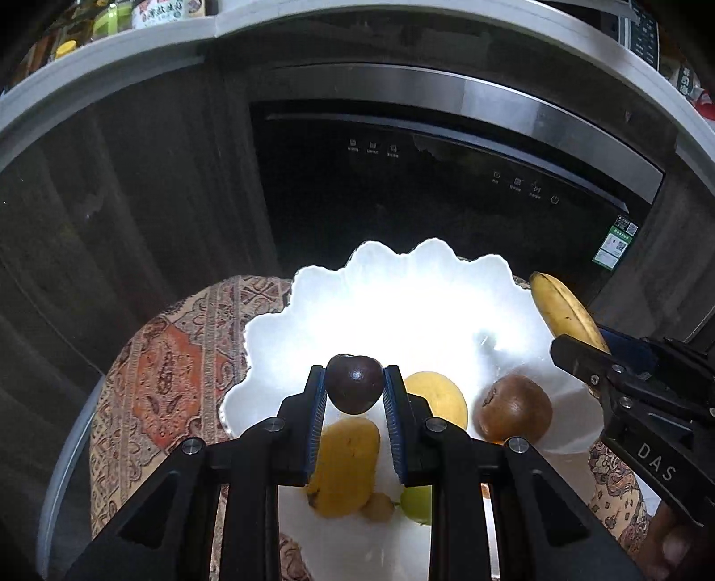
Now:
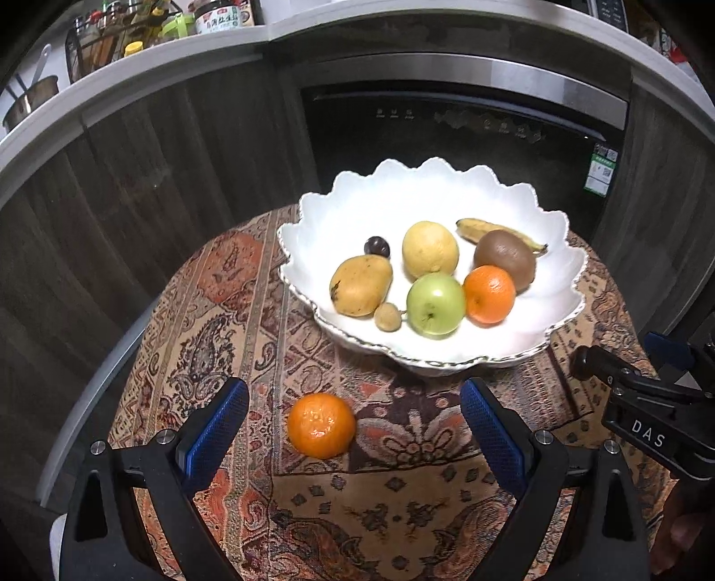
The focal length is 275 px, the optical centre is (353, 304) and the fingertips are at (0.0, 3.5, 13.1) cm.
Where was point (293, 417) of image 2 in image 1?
out of view
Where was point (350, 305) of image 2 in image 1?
[334, 513]
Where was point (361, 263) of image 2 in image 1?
[343, 450]
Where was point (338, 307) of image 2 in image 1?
[318, 514]
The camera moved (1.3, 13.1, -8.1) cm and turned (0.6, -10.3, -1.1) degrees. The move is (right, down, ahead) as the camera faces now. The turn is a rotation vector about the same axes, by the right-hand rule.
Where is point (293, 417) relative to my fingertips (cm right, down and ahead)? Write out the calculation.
In image 1: out of view, so can't triangulate
Estimated depth ≈ 16.4 cm
Right of the camera ≈ -3.9 cm
Down from the camera ≈ 7.3 cm
Offset = (right, down, depth) - fingertips = (-3.9, 7.3, 16.4) - (0.0, 3.5, 13.1) = (-3.9, 3.8, 3.3) cm
Between the fingers? no
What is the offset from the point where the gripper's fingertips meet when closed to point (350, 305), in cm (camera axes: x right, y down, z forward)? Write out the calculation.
In image 1: (334, 513)
Lens distortion: too large to triangulate
Estimated depth ≈ 21.5 cm
Right of the camera = (x - centre x) · depth / focal length = (350 - 353) · 21.5 / 275 = -0.2 cm
Down from the camera = (y - centre y) · depth / focal length = (305 - 304) · 21.5 / 275 = 0.1 cm
Offset = (right, down, depth) - fingertips = (-0.2, 0.1, 21.5) - (0.0, 3.5, 13.1) = (-0.2, -3.4, 8.4) cm
Between the fingers? no
